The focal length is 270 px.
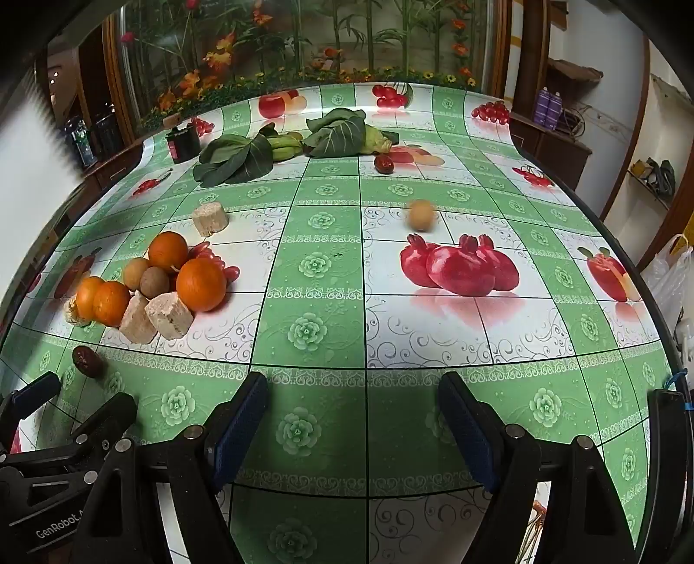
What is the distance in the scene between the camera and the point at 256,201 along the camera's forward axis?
22.4cm

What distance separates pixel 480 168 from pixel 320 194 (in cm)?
22.1

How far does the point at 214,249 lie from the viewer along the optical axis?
184 millimetres

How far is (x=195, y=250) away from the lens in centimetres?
18.4

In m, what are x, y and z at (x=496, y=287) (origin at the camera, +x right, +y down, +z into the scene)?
(0.098, -0.014, 0.158)

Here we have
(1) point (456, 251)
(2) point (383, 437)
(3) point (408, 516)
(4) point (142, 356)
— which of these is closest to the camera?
(3) point (408, 516)

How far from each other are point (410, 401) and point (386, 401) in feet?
0.037

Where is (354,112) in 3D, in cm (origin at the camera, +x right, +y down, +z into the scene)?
(0.7, -26.7, 29.4)

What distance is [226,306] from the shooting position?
151 mm

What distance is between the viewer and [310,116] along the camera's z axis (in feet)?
1.247

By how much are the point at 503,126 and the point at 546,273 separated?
393 millimetres

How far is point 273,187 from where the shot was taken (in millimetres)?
240

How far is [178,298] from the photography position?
0.134 meters

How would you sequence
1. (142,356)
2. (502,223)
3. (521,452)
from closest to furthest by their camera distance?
(521,452)
(142,356)
(502,223)

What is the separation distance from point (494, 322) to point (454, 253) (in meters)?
0.061

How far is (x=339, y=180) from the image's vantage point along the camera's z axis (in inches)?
9.61

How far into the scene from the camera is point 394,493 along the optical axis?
3.56 inches

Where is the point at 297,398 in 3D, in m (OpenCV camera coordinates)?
(-0.024, 0.042, 0.118)

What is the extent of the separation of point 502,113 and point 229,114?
0.517m

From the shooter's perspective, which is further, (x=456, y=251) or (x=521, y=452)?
(x=456, y=251)

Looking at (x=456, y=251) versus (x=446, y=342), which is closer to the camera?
(x=446, y=342)

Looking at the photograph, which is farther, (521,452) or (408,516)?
(408,516)
